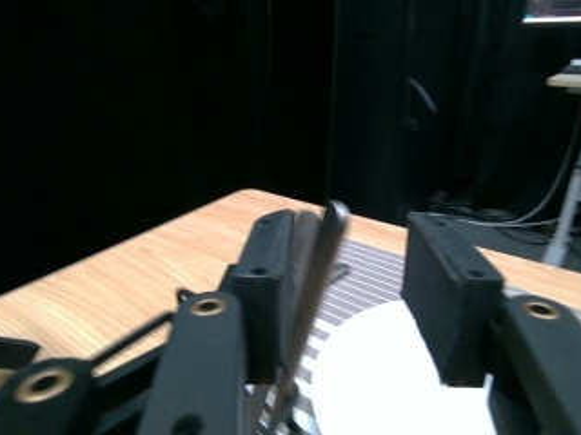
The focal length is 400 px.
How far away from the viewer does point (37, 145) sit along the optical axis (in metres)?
1.10

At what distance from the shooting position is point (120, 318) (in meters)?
0.40

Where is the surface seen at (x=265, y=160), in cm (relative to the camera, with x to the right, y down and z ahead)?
(-9.7, -23.2, 160.9)

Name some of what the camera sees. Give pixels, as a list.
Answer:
- upright utensil handle (318,263)

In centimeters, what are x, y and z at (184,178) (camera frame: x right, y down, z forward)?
(-39.7, -14.7, 151.0)

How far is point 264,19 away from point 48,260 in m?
1.05

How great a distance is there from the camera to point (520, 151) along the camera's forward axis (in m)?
1.79

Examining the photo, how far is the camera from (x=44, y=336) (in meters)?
0.38

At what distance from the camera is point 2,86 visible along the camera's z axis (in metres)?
1.00

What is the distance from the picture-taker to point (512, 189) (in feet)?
6.16

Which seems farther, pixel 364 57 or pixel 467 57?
pixel 467 57

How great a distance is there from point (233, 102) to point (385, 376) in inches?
53.73

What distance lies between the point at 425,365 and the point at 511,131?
1.83 meters

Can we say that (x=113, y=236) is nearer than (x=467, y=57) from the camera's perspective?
Yes

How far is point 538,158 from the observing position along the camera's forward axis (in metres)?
1.75

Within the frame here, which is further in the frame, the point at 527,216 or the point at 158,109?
the point at 527,216

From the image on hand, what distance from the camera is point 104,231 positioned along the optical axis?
51.57 inches

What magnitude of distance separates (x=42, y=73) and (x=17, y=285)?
23.18 inches
